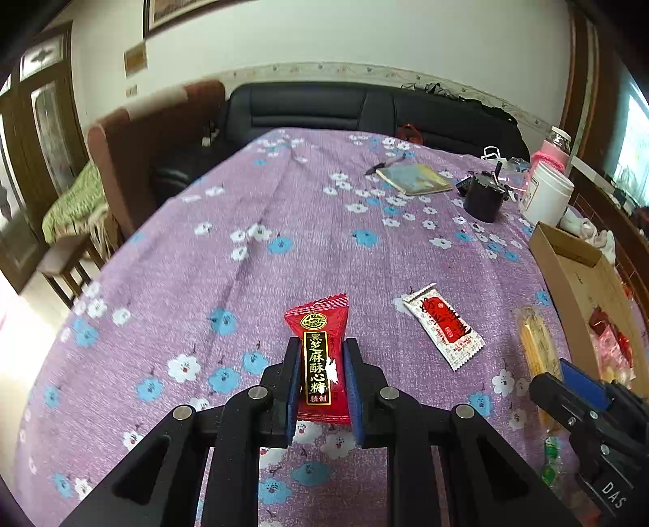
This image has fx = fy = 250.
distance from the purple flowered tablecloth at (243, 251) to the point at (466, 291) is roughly 21.7 cm
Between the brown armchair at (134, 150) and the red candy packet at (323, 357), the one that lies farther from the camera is the brown armchair.
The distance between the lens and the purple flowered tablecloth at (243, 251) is 23.0 cm.
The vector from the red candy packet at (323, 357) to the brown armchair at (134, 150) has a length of 126.5 cm.
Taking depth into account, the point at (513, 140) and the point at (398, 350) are 158.2 cm apart.
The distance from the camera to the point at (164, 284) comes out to 20.3 cm.
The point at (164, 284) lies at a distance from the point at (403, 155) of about 45.8 cm.
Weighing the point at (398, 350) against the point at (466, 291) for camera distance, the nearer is the point at (398, 350).
